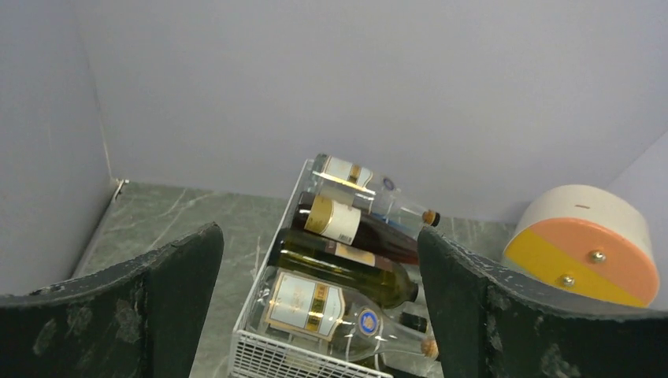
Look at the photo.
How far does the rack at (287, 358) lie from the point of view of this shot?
About 42.0cm from the camera.
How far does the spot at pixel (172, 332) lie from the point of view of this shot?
About 10.1cm from the camera.
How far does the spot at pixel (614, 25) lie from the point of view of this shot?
About 60.3cm from the camera.
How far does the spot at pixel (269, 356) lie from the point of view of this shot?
About 43.6cm from the camera.
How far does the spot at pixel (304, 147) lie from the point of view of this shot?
About 72.0cm from the camera.
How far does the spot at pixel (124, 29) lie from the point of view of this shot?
About 54.1cm from the camera.
